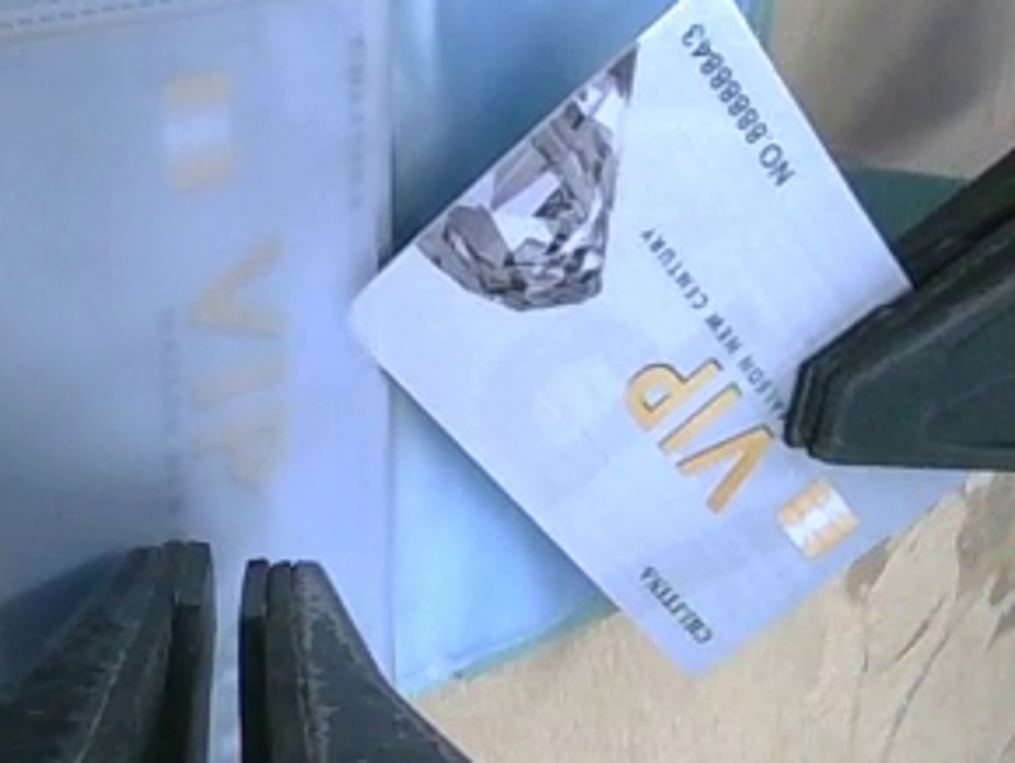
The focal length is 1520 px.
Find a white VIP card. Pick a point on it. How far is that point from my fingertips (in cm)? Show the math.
Where the fingertips would meet: at (225, 582), depth ≈ 14.8 cm
White VIP card: at (603, 306), depth ≈ 17.5 cm
Forward = object depth - fingertip depth = 17.5 - 14.8 = 2.7 cm
Right of the fingertips ≈ 4.2 cm
Down from the fingertips ≈ -2.7 cm
Total distance = √(forward² + right² + down²) = √(2.7² + 4.2² + (-2.7)²) = 5.7 cm
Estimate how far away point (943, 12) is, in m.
0.251
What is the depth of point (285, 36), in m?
0.148
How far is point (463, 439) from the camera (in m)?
0.178
